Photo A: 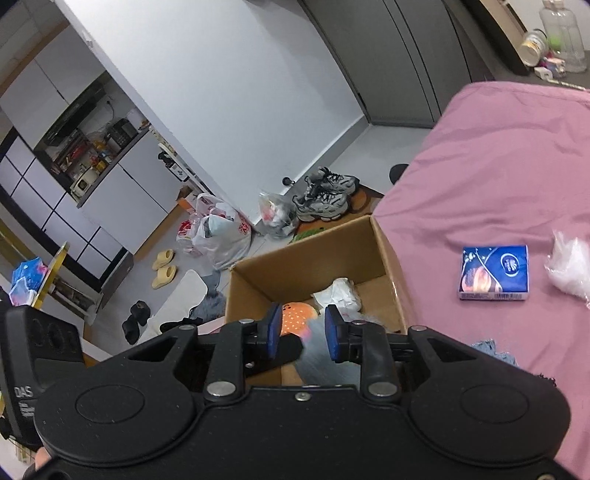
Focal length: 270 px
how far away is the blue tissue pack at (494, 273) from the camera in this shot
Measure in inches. 8.5
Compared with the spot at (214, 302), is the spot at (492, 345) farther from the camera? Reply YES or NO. NO
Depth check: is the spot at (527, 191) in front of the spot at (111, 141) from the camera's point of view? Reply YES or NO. YES
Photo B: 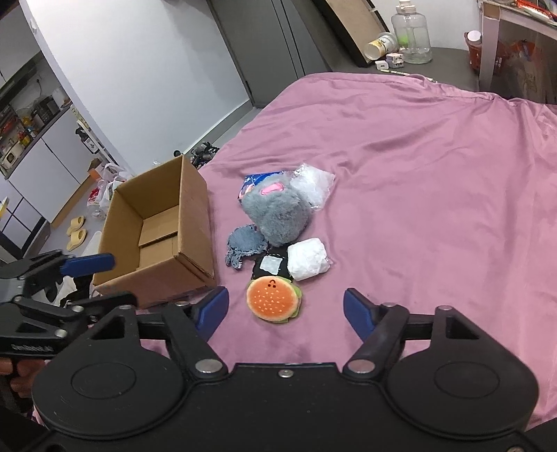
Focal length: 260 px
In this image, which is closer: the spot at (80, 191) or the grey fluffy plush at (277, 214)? grey fluffy plush at (277, 214)
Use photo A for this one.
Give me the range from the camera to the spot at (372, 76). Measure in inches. 48.0
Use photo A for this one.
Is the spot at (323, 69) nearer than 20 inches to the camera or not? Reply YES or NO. NO
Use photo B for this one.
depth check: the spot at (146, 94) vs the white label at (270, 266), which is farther spot at (146, 94)
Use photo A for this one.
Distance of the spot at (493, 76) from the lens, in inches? 17.0
